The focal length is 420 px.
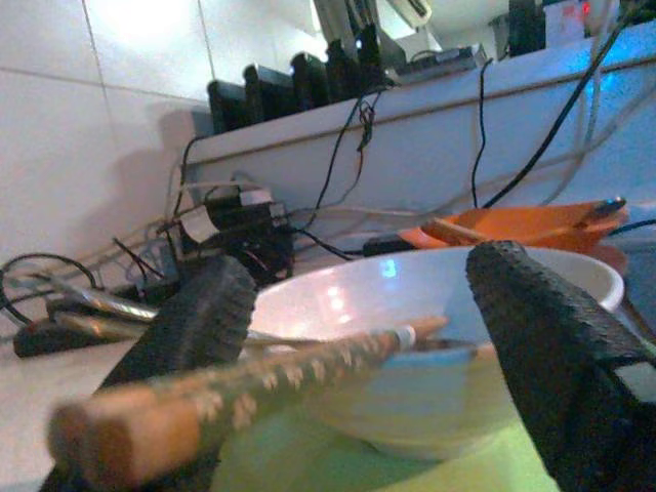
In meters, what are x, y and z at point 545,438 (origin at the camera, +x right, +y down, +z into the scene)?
(0.037, 0.033, 0.070)

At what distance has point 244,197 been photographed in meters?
0.605

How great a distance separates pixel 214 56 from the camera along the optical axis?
0.841 meters

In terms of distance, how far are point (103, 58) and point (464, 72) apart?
526mm

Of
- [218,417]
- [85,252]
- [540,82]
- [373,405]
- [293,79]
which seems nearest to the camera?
[218,417]

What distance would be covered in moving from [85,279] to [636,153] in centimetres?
68.1

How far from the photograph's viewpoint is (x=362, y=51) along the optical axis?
0.604 metres

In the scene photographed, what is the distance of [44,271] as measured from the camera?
50.9 centimetres

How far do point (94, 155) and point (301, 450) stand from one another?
57.5 centimetres

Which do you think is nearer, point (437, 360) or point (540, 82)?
point (437, 360)

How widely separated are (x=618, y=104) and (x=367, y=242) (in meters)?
0.328

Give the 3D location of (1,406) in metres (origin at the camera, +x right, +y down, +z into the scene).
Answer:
(-0.240, 0.119, 0.302)

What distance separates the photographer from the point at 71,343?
1.308ft

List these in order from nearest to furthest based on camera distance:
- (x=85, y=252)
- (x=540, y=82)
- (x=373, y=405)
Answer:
(x=373, y=405)
(x=540, y=82)
(x=85, y=252)

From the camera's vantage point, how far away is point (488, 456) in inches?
5.99

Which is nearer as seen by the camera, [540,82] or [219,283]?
[219,283]

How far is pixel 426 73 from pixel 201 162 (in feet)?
1.351

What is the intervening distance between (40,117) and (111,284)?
237 millimetres

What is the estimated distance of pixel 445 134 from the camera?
53.0cm

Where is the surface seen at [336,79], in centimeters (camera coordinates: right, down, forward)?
(1.0, -25.4, 63.8)

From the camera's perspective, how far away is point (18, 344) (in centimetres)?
39.5

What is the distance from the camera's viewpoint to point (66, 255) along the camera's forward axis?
541 mm

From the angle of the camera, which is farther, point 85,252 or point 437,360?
point 85,252
